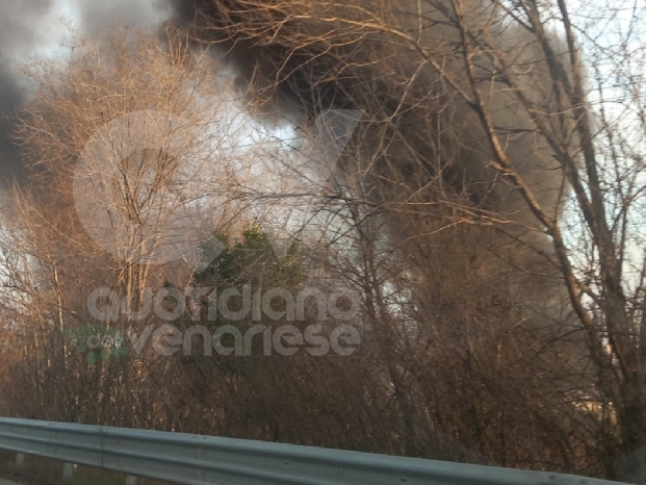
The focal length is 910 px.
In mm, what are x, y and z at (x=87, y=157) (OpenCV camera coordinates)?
(-4845, -1756, 18477)

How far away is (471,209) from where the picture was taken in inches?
297

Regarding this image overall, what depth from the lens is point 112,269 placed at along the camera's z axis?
1665cm

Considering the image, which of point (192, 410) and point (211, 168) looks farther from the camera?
point (211, 168)

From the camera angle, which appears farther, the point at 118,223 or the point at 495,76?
the point at 118,223

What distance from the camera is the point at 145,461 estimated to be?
8.44m

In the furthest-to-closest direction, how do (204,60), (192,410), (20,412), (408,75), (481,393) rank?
(204,60) > (20,412) > (192,410) > (408,75) > (481,393)

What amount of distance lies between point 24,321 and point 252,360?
29.4 ft

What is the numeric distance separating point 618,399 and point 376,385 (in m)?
1.98

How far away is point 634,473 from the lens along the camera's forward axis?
6132mm

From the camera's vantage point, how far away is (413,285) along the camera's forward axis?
7.68 meters

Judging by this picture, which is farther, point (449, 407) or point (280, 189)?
point (280, 189)

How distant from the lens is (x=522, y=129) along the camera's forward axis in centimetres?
773

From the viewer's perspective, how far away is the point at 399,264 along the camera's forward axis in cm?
783

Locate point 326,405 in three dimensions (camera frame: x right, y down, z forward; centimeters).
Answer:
(2, 142, 806)

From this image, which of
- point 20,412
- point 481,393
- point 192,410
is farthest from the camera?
point 20,412

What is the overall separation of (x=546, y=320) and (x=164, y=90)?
12503mm

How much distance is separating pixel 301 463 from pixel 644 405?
7.49 feet

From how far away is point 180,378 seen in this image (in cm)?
1029

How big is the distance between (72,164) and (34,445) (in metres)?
9.17

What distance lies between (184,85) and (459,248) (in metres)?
11.6

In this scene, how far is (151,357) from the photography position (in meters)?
11.2

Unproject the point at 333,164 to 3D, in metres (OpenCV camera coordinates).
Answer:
(0.09, -0.69, 8.23)
